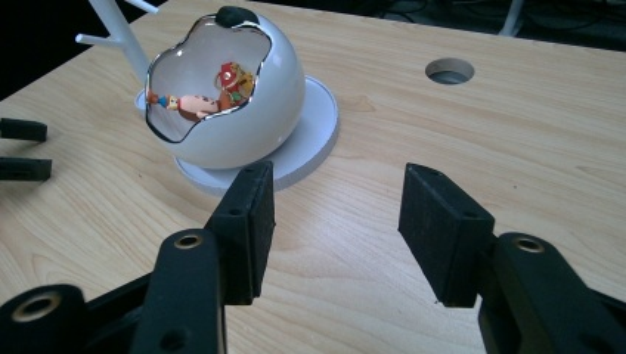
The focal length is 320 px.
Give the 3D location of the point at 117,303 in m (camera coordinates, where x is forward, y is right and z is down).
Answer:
(0.065, -0.040, 0.026)

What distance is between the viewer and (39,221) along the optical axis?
0.303 metres

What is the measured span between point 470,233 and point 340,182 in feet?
0.660

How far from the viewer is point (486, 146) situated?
27.2 cm

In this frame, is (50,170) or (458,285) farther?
(50,170)

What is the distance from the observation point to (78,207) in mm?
307

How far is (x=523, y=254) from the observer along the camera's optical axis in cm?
6.5

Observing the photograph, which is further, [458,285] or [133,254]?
[133,254]

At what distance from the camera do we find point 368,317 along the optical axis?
20.3 cm

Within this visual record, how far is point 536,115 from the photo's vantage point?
0.285 m

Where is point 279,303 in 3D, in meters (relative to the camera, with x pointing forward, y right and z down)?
(0.218, -0.022, 0.086)

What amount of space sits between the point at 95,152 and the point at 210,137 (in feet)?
0.721

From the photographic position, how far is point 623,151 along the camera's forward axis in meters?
0.248

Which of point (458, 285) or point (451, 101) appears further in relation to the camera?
point (451, 101)

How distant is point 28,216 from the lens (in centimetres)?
31.0

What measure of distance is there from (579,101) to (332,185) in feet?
0.776

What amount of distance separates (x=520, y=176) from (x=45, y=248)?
1.329ft

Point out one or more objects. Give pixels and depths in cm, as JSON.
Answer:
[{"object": "shell", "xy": [266, 111], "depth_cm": 22.3}]
